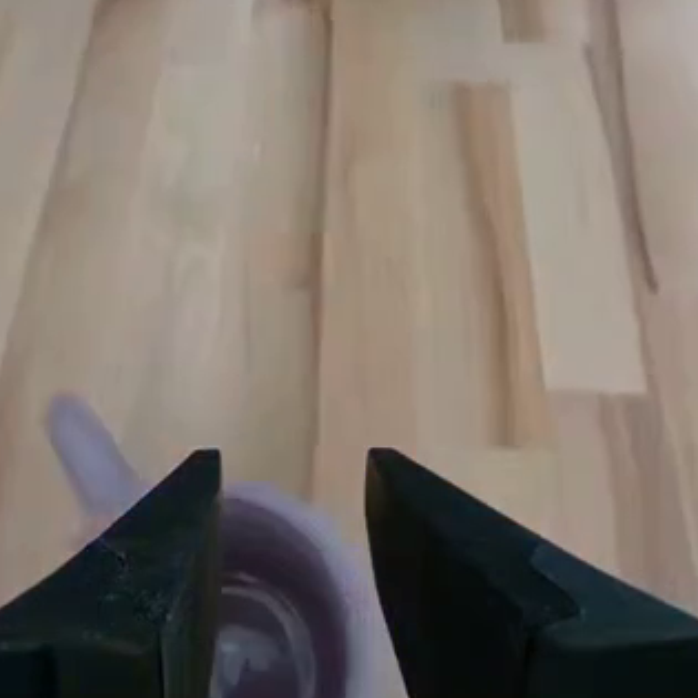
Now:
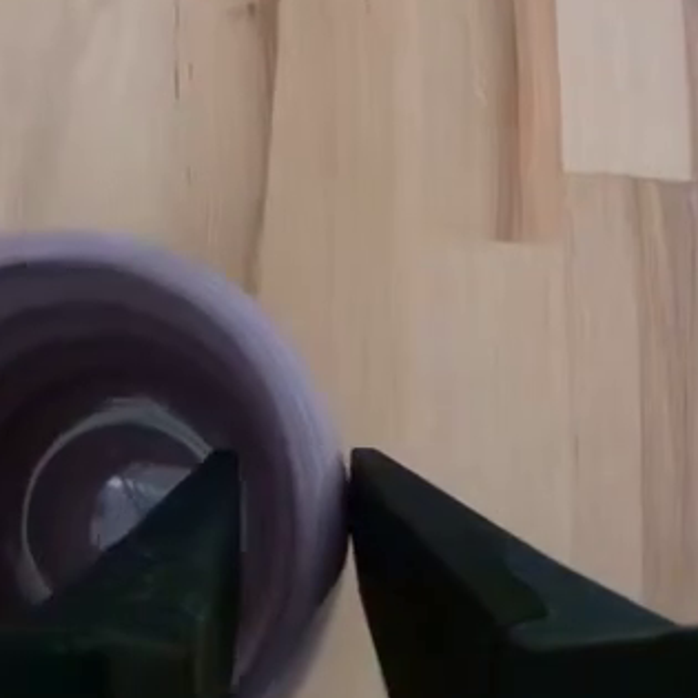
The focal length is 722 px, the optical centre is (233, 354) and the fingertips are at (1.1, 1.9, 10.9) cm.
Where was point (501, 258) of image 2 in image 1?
[503, 461]
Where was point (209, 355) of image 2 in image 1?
[284, 548]
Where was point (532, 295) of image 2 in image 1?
[529, 490]
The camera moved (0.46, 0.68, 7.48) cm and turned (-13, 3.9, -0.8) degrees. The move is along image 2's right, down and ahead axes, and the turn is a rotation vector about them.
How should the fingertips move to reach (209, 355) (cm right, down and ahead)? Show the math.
Same point in image 1: (284, 548)
Lens distortion: small
With the camera's turn undone = (284, 548) rotated by (13, -3.9, 0.8) degrees = (232, 380)
Disparity in y = 380 − 355 = 25 px
Pixels from centre = 380 − 354 = 26 px
Depth = (focal length × move down − pixels from centre × move ahead) ÷ disparity = (722 × 0.68 − 26 × 7.48) ÷ 25 = (490.96 − 194.48) ÷ 25 = 296.48 ÷ 25 = 11.9 cm
Right of the camera = (x − centre x) × depth ÷ focal length = (209 − 233) × 11.9 ÷ 722 = -0.4 cm
Down from the camera = (y − centre y) × depth ÷ focal length = (355 − 354) × 11.9 ÷ 722 = 0.0 cm
Offset = (right, down, depth) − fingertips = (-0.4, 0.0, 11.9) − (1.1, 1.9, 10.9) = (-1.5, -1.9, 1.0) cm
Between the fingers? no
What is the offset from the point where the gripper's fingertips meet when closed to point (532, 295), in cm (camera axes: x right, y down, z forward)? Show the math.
Same point in image 1: (529, 490)
Lens distortion: small
With the camera's turn undone = (529, 490) rotated by (13, -3.9, 0.8) degrees = (468, 327)
Disparity in x = 468 − 532 = -64 px
Pixels from centre = 468 − 233 = 235 px
Depth = (focal length × move right − pixels from centre × move ahead) ÷ disparity = (722 × 0.46 − 235 × 7.48) ÷ (-64) = (332.12 − 1757.8) ÷ (-64) = -1425.68 ÷ (-64) = 22.3 cm
Right of the camera = (x − centre x) × depth ÷ focal length = (532 − 233) × 22.3 ÷ 722 = 9.2 cm
Down from the camera = (y − centre y) × depth ÷ focal length = (295 − 354) × 22.3 ÷ 722 = -1.8 cm
Offset = (right, down, depth) − fingertips = (9.2, -1.8, 22.3) − (1.1, 1.9, 10.9) = (8.1, -3.7, 11.4) cm
Between the fingers? no
